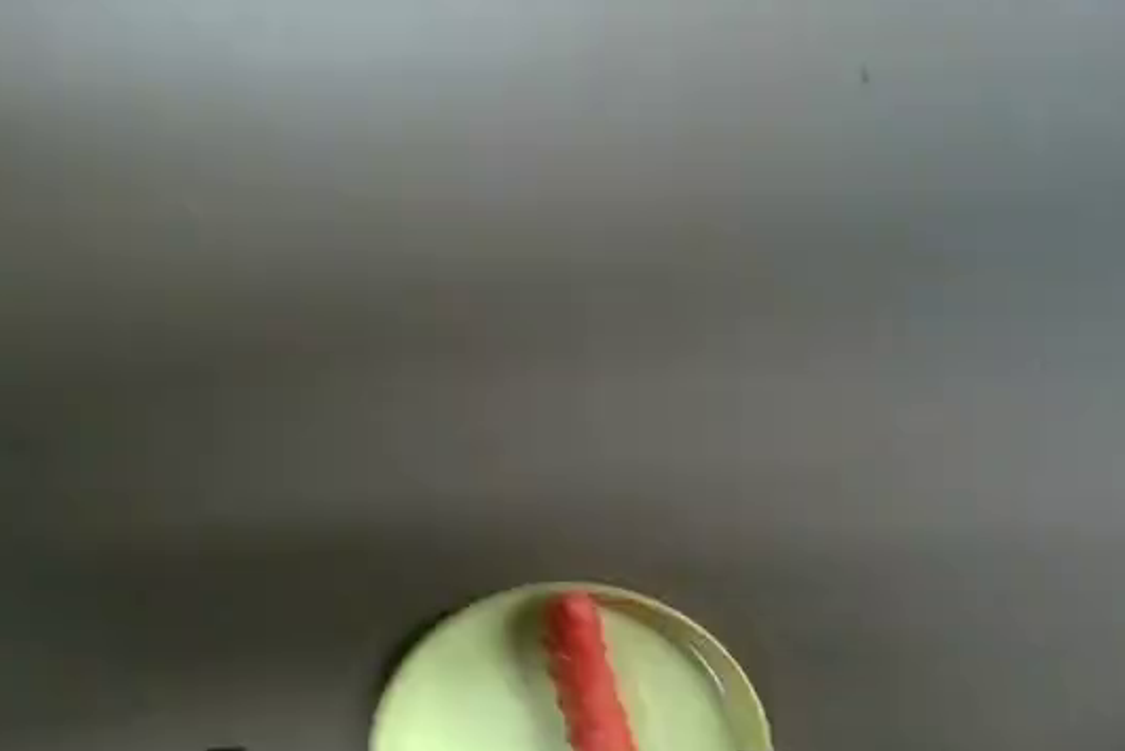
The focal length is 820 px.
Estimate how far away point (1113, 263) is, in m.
0.337
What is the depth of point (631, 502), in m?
0.369
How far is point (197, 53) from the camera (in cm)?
33.1
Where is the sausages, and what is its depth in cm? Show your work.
Position in the image: (591, 690)
Opposite edges: (560, 699), (617, 682)
Span in pixels = √((617 − 560)² + (699 − 682)²) = 59 px
Actual span ≈ 2.6 cm
Distance from the camera = focal length × actual span ÷ span in pixels = 820 × 2.6 ÷ 59 = 36.1 cm
